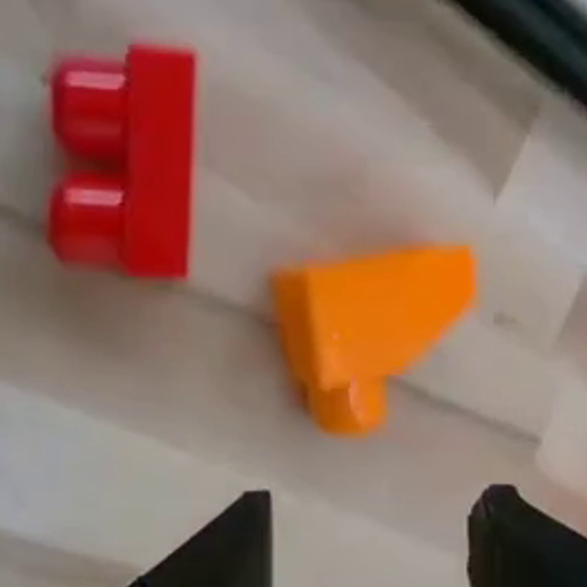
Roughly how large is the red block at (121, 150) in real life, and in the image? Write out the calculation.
Real size ≈ 5.8 cm
Endpoints: (118, 268), (125, 53)
Size in pixels = √((125 − 118)² + (268 − 53)²) = 215 px
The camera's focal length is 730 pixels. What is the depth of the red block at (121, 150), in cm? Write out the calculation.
Depth = focal length × real size ÷ size in pixels = 730 × 5.8 ÷ 215 = 19.7 cm
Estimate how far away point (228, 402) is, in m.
0.253
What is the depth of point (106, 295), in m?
0.232
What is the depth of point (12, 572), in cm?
23.4
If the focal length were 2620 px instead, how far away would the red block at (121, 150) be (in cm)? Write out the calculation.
Depth = focal length × real size ÷ size in pixels = 2620 × 5.8 ÷ 215 = 70.7 cm
